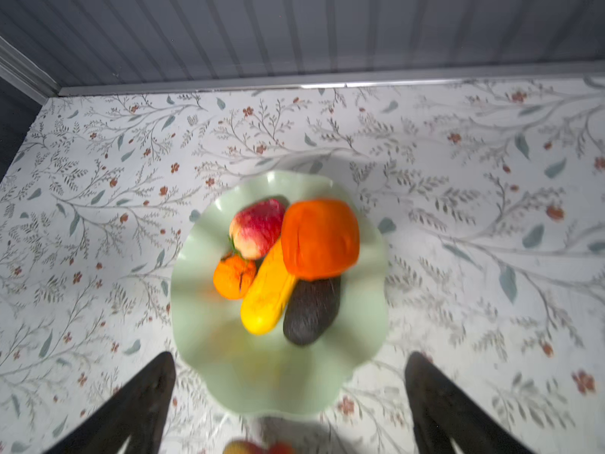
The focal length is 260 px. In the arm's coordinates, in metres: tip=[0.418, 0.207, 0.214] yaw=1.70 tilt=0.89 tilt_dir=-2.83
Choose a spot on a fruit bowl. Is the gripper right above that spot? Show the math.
Fruit bowl: at (216, 354)
Going straight down, the gripper lands at: (328, 347)
Offset right in the image ≈ -0.114 m
Offset up in the image ≈ -0.005 m
Image right, in the arm's axes = (cos(yaw), sin(yaw)) = (cos(1.70), sin(1.70)) = (-0.129, 0.992)
Image up, in the arm's axes = (-sin(yaw), cos(yaw)) = (-0.992, -0.129)
Move = offset right * image right + offset up * image up = -0.114 * (-0.129, 0.992) + (-0.005) * (-0.992, -0.129) = (0.020, -0.112) m
Target = tip + move = (0.418, 0.207) + (0.020, -0.112) = (0.438, 0.095) m
Distance to move = sqrt(0.020^2 + (-0.112)^2) = 0.114 m
Lined up (within 0.02 m)? 0.114 >= 0.02, so no
